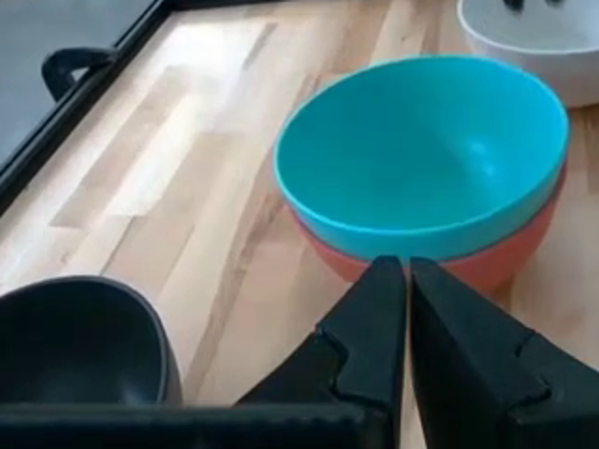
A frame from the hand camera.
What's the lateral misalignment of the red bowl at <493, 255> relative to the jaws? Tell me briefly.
5.5 centimetres right or so.

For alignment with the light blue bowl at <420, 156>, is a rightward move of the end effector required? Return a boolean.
True

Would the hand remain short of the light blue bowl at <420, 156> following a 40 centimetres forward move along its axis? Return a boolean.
False

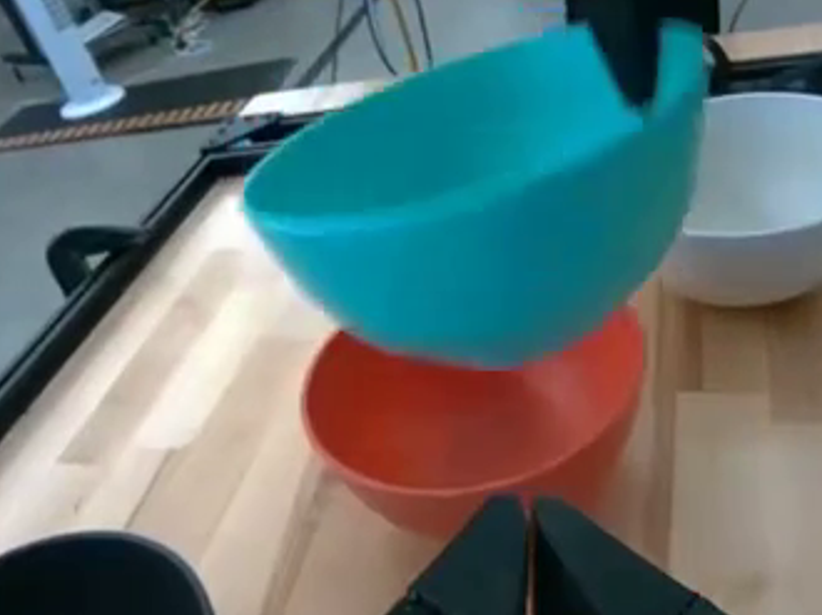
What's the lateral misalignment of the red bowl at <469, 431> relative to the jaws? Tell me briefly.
0.2 centimetres left or so.

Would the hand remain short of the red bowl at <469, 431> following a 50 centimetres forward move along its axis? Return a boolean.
False

